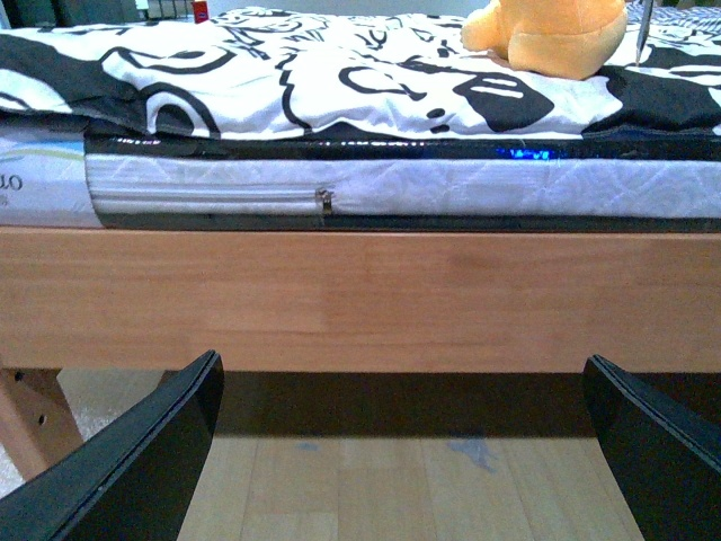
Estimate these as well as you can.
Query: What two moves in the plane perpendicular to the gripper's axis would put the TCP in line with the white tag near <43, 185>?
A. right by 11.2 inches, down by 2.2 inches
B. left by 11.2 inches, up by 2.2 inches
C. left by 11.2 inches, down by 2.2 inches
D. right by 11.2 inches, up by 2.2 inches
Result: C
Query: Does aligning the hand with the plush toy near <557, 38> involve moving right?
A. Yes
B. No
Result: A
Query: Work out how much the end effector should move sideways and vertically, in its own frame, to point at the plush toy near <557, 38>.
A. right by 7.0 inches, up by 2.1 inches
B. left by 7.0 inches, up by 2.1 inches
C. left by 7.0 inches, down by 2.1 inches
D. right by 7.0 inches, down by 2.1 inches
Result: A
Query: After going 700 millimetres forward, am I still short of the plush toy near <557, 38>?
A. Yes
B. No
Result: B
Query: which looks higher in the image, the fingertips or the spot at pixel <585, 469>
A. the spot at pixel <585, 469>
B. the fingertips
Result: B
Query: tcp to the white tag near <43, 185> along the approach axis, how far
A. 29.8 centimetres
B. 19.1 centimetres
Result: A
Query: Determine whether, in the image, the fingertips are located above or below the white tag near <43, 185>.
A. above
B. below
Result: B
